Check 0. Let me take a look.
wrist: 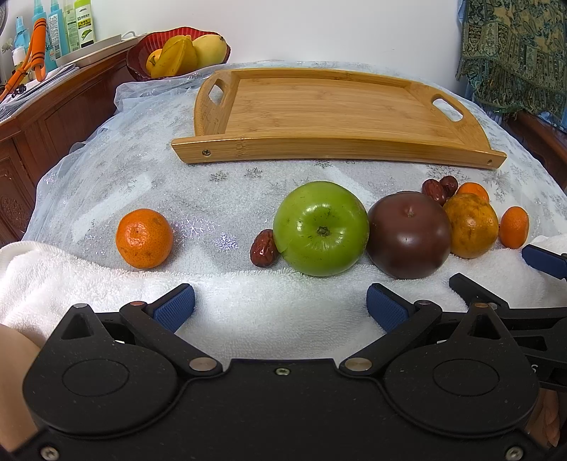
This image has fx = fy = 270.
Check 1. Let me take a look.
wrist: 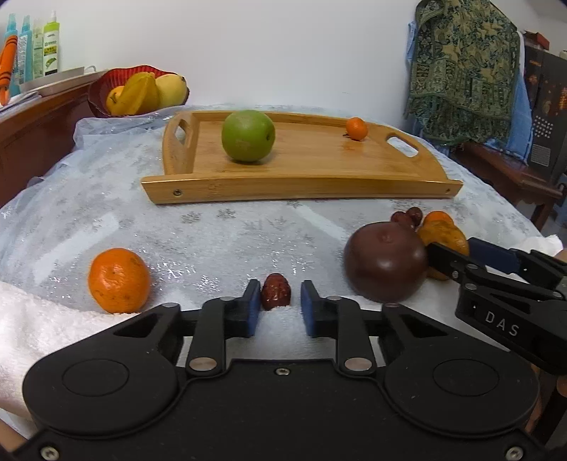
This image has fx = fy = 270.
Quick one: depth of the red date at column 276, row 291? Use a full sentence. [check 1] As far as I can tell, the red date at column 276, row 291 is 15.4 centimetres from the camera.
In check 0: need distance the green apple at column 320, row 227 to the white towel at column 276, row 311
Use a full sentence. The direct distance between the green apple at column 320, row 227 and the white towel at column 276, row 311 works out to 5.4 centimetres.
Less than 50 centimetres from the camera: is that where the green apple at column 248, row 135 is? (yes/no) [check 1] Yes.
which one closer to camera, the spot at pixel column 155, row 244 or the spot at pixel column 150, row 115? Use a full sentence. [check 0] Comparing how far the spot at pixel column 155, row 244 and the spot at pixel column 150, row 115 are from the camera, the nearer is the spot at pixel column 155, row 244.
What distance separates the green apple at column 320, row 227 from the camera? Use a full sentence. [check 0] The green apple at column 320, row 227 is at a depth of 14.0 centimetres.
